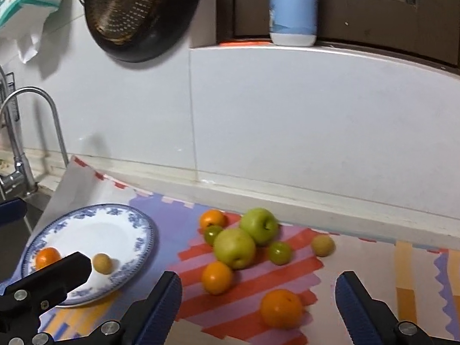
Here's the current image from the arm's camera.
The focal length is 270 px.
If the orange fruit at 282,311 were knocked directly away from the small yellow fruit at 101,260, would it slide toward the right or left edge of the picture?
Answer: right
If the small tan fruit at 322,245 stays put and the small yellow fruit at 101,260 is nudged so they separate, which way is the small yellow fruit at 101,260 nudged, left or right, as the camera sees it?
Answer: left
